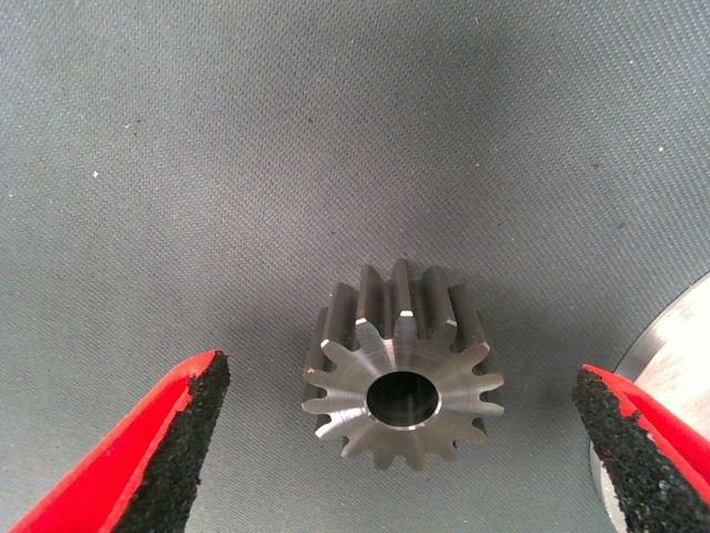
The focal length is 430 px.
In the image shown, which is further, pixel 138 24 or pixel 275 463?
pixel 275 463

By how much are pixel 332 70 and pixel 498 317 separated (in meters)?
0.067

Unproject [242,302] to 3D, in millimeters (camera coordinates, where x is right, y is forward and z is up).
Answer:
(-29, 105, -8)

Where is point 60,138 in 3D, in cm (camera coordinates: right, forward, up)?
(-6.4, 9.1, 2.8)

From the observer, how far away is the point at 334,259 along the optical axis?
0.099 m

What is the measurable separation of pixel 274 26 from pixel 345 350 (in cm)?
6.2

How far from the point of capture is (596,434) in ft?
0.297

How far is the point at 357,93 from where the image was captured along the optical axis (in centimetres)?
8.4

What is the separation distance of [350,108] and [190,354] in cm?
7.4

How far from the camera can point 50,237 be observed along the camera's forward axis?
0.100 metres

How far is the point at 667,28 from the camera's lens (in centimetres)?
7.8

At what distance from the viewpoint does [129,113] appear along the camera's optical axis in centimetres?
8.8

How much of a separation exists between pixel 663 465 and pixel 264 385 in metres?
0.088

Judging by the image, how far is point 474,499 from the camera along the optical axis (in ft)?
0.432

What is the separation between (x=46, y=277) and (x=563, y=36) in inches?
4.95

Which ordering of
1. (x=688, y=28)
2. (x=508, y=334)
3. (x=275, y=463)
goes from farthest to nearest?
(x=275, y=463) > (x=508, y=334) > (x=688, y=28)

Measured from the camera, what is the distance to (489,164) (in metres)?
0.089

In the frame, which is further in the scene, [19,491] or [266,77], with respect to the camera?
[19,491]

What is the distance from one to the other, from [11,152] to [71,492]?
74mm

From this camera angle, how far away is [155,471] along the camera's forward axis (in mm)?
66

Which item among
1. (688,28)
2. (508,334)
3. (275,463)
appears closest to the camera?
(688,28)

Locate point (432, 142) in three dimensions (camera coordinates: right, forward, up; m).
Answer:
(0.014, 0.088, 0.026)

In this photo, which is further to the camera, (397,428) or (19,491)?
(19,491)
